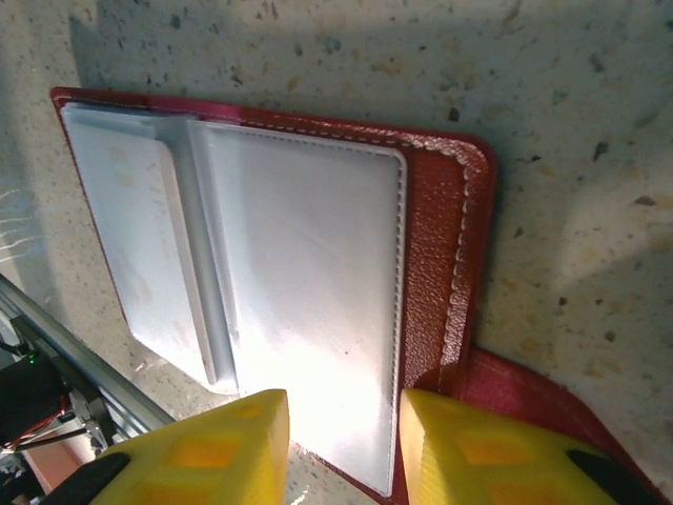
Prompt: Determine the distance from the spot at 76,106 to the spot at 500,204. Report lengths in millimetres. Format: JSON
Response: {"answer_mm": 132}

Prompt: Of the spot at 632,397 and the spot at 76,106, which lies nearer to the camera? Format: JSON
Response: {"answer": "spot at 632,397"}

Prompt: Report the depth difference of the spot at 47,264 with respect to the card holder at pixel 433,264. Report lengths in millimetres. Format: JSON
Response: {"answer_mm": 205}

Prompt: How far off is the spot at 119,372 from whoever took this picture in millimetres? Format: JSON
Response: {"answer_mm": 278}

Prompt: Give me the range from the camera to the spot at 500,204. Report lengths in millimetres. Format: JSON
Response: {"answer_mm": 68}

